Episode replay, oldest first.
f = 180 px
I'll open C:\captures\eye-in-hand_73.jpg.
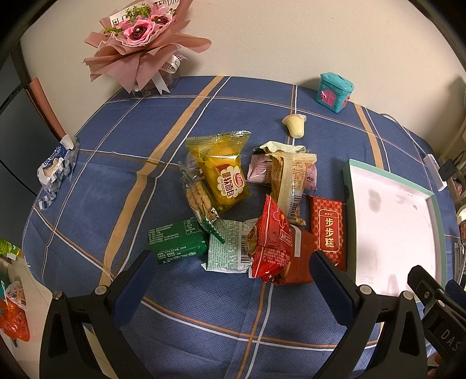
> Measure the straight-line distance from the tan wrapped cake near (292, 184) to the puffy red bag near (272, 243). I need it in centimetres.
8.2cm
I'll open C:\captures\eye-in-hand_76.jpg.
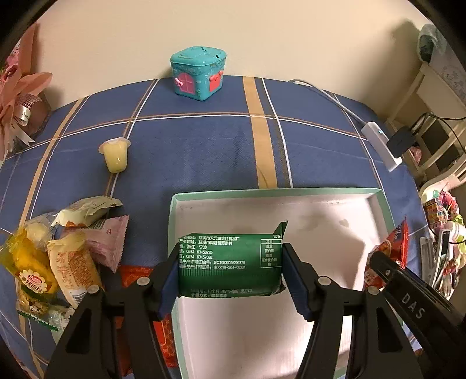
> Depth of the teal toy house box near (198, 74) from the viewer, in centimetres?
Approximately 23.1cm.
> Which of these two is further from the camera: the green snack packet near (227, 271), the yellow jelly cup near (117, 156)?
It's the yellow jelly cup.
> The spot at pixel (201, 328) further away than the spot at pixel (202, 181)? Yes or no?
no
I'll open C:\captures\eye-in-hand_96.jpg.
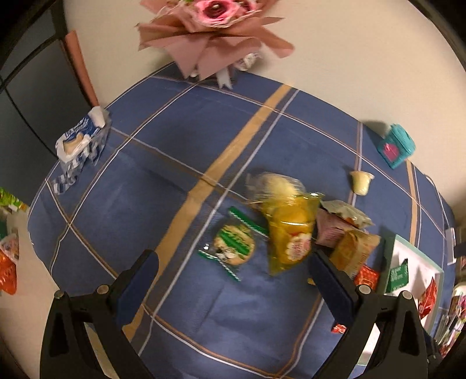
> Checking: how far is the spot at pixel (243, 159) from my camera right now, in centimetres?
29.4cm or so.
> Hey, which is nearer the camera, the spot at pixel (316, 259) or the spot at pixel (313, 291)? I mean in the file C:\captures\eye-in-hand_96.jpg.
The spot at pixel (316, 259).
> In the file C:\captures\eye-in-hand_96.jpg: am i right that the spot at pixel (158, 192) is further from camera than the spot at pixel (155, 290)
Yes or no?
yes
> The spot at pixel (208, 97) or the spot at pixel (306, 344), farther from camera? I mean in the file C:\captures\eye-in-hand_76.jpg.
The spot at pixel (208, 97) lies farther out.
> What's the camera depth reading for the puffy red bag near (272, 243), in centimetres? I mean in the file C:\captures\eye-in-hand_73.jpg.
About 15.0cm.
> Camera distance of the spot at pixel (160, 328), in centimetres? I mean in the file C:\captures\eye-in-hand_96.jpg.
It's about 18.0cm away.
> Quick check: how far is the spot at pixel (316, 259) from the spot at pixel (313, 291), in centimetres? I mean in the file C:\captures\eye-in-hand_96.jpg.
I'd say 16.5cm.
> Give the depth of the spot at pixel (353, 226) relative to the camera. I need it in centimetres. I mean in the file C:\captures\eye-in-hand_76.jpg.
Roughly 20.6cm from the viewpoint.
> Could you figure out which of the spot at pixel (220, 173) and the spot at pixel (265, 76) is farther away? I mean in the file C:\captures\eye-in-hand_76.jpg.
I think the spot at pixel (265, 76).
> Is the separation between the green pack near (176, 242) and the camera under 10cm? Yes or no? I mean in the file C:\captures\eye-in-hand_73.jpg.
no
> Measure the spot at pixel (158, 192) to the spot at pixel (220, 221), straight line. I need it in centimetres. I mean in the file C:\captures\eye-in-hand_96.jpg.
They're about 10.7cm apart.
